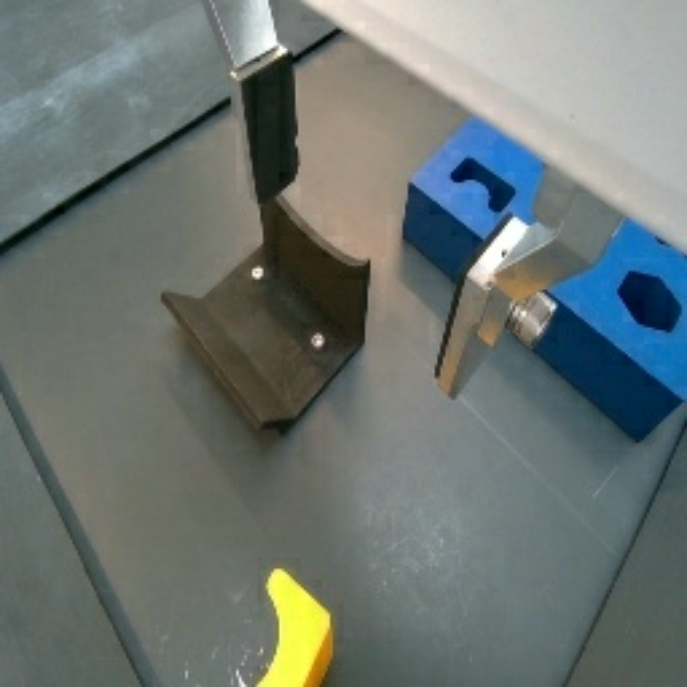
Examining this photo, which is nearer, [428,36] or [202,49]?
[428,36]

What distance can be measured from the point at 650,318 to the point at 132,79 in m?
0.51

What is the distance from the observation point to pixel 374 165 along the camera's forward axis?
0.44 metres

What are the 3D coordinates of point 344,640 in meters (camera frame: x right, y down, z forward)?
(0.006, 0.135, 0.253)

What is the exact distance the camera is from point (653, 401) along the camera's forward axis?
28.3 centimetres

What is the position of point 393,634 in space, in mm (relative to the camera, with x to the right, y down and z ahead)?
(35, 134, 254)

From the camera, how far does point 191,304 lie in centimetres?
33.5

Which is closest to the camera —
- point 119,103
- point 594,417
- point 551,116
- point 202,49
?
point 551,116

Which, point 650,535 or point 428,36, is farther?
point 650,535

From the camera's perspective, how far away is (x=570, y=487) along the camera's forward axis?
0.963 ft

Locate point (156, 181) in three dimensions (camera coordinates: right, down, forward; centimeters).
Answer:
(-18.5, -12.6, 43.1)

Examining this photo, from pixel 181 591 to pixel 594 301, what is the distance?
320mm

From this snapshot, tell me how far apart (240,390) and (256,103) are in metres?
0.17

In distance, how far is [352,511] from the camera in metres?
0.29

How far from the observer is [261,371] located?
326 mm

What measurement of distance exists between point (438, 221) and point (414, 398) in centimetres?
11.6

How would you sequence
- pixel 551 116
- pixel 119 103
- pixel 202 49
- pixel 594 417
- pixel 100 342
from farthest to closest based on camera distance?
pixel 202 49, pixel 119 103, pixel 100 342, pixel 594 417, pixel 551 116

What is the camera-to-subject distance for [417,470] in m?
0.30

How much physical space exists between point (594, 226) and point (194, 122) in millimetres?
468

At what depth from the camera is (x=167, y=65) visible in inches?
17.65

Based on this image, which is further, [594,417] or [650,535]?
[594,417]

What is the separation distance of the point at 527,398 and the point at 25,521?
1.156 feet

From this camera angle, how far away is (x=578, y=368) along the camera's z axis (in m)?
0.32
